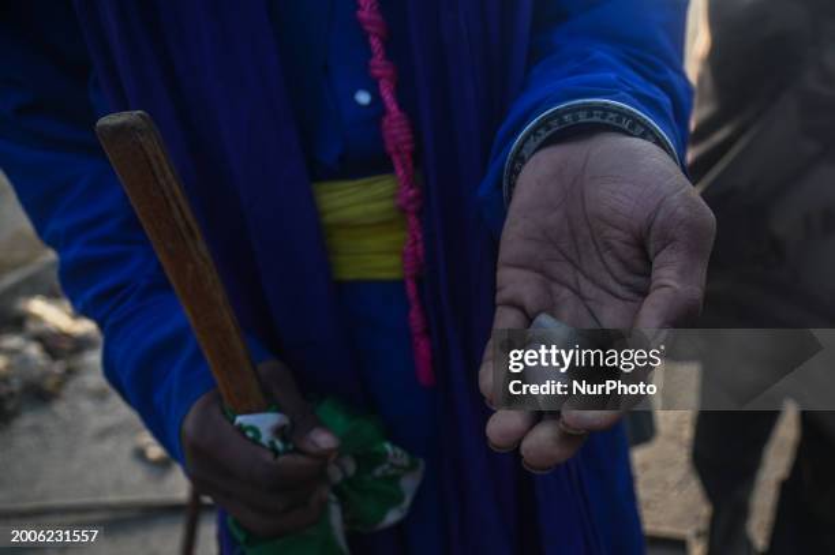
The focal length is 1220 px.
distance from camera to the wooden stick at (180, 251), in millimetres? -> 897 millimetres
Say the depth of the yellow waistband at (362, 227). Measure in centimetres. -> 102.0 centimetres
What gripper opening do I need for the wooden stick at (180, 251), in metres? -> 0.035 metres
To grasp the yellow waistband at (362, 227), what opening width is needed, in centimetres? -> 8.6 centimetres
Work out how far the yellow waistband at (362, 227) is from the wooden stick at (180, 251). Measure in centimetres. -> 17.9 centimetres
